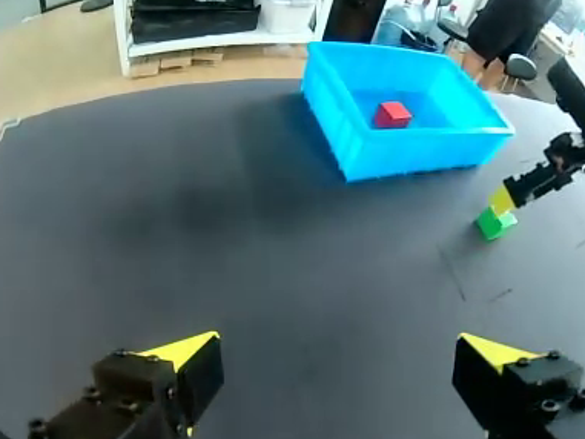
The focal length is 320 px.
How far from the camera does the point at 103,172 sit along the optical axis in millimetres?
286

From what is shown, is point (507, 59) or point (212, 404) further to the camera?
point (507, 59)

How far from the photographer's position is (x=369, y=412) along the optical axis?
204mm

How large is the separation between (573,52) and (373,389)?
2.944 m

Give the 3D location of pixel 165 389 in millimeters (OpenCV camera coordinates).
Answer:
(-35, 44, 72)

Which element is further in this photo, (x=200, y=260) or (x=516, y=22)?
(x=516, y=22)

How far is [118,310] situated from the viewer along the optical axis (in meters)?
0.220

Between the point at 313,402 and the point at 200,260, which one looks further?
the point at 200,260

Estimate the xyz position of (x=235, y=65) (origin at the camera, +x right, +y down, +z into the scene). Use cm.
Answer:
(-33.7, -84.9, 163.6)

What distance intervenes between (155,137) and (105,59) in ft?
6.011

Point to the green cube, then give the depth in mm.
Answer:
(496, 223), 294 mm

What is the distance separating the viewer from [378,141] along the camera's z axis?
0.895 ft

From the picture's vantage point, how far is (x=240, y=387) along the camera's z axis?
0.206 metres

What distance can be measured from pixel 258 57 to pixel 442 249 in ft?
5.774

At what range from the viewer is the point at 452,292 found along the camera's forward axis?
266 mm

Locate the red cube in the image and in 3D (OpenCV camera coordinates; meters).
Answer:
[392, 112], at (0.112, -0.124, 0.345)

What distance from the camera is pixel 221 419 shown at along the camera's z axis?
0.191 meters

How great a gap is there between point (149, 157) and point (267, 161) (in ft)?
0.405

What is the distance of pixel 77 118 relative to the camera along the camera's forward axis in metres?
0.317

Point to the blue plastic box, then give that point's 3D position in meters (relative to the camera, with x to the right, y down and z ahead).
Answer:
(337, 122), at (0.043, -0.099, 0.315)
